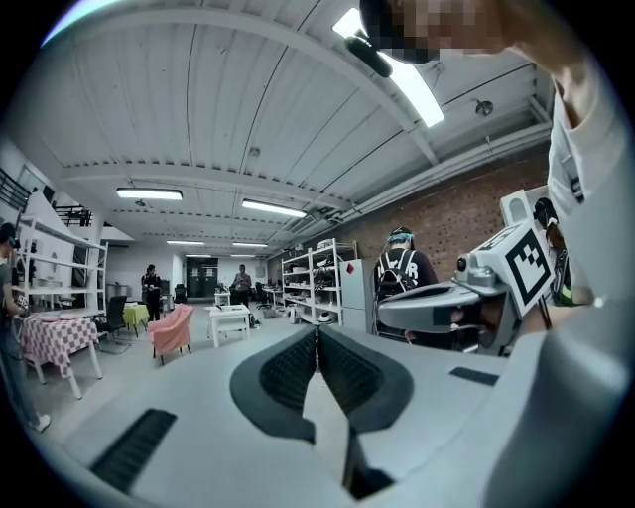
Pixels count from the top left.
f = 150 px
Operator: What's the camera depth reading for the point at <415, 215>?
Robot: 2.2 m
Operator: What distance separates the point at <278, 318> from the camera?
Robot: 4.4 m
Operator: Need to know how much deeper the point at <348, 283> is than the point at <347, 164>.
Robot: 0.6 m
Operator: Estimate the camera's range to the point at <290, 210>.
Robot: 2.7 m
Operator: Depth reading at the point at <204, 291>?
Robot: 5.1 m
